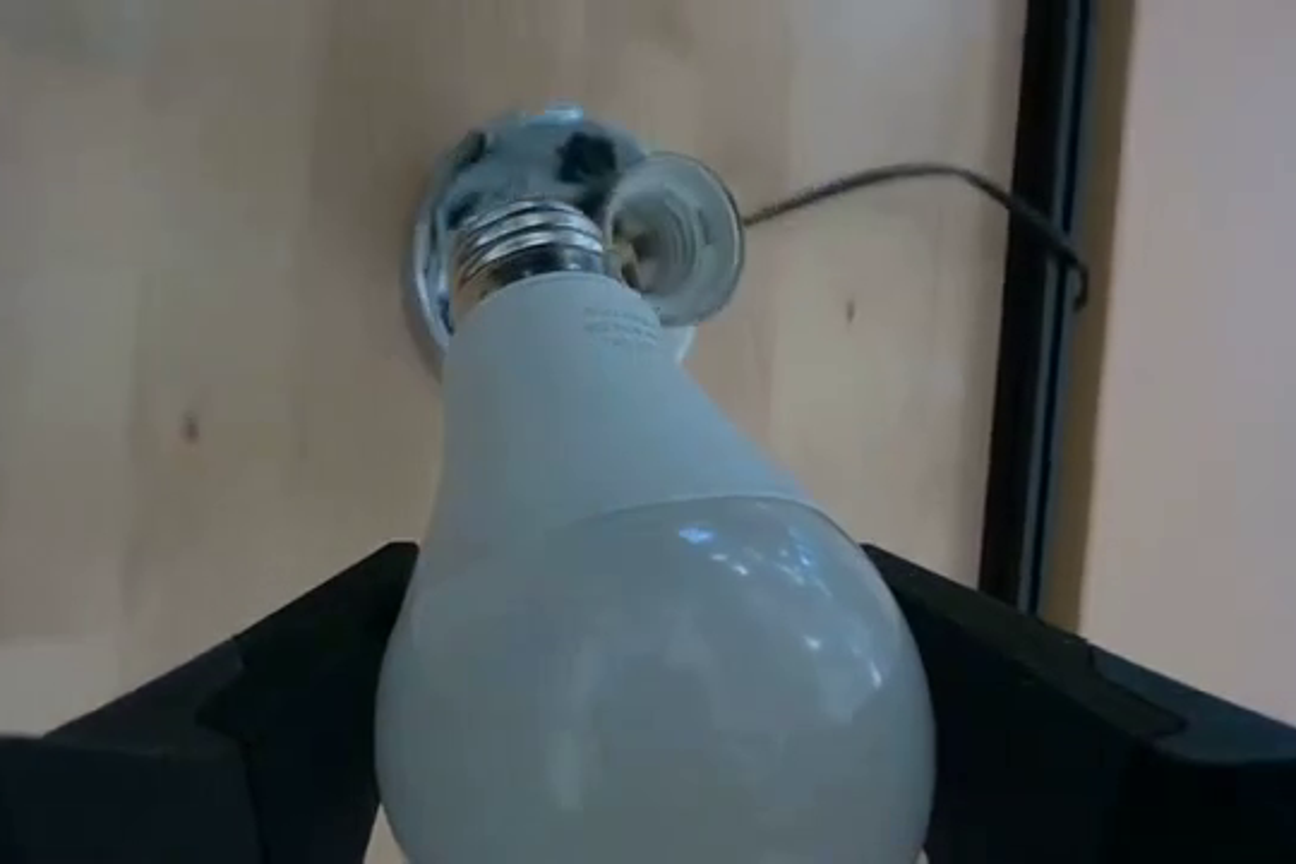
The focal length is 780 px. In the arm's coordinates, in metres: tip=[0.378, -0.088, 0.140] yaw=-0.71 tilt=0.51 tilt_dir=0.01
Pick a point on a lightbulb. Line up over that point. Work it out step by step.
Lightbulb: at (654, 577)
Spot straight below the gripper: (405, 482)
Gap right in the image ≈ -0.017 m (measured parallel to the ground, though from here the point appears right of the landing spot)
Gap up in the image ≈ 0.008 m (measured parallel to the ground, though from here the point appears below the landing spot)
Image right, in the arm's axes = (cos(yaw), sin(yaw)) = (cos(-0.71), sin(-0.71)) = (0.758, -0.652)
Image up, in the arm's axes = (-sin(yaw), cos(yaw)) = (0.652, 0.758)
Move = gap right × image right + gap up × image up = -0.017 × (0.758, -0.652) + 0.008 × (0.652, 0.758) = (-0.008, 0.017) m
Target = tip + move = (0.378, -0.088) + (-0.008, 0.017) = (0.370, -0.071) m
Length of the move = √((-0.008)² + 0.017²) = 0.019 m
Lined up already (within 0.02 m)? 0.019 < 0.02, so yes
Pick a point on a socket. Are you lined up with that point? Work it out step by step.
Socket: at (666, 229)
Spot straight below the gripper: (405, 482)
Gap right in the image ≈ 0.048 m
Gap up in the image ≈ 0.067 m
Image right, in the arm's axes = (cos(yaw), sin(yaw)) = (cos(-0.71), sin(-0.71)) = (0.758, -0.652)
Image up, in the arm's axes = (-sin(yaw), cos(yaw)) = (0.652, 0.758)
Move = gap right × image right + gap up × image up = 0.048 × (0.758, -0.652) + 0.067 × (0.652, 0.758) = (0.080, 0.019) m
Target = tip + move = (0.378, -0.088) + (0.080, 0.019) = (0.458, -0.069) m
Length of the move = √(0.080² + 0.019²) = 0.082 m
Lined up (within 0.02 m)? 0.082 ≥ 0.02, so no
